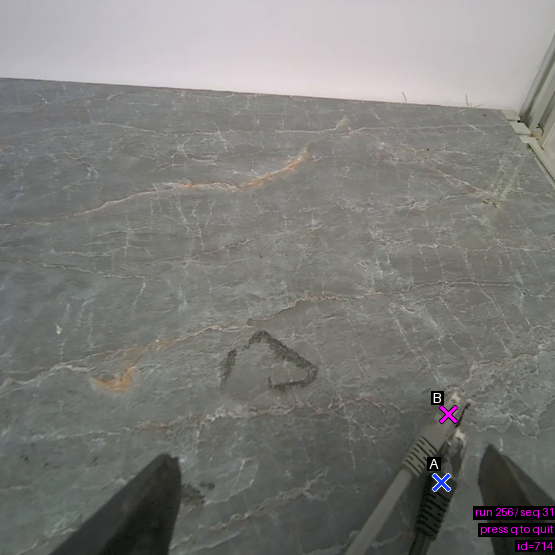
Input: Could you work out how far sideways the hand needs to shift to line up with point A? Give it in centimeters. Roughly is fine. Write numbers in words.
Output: Right five centimetres.
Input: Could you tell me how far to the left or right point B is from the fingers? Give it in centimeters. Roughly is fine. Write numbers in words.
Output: Right six centimetres.
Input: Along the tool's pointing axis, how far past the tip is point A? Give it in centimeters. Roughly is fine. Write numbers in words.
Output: Three centimetres.
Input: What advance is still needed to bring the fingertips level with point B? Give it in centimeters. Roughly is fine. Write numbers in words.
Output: Six centimetres.
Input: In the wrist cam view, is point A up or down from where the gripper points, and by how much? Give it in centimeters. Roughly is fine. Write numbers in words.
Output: Down five centimetres.
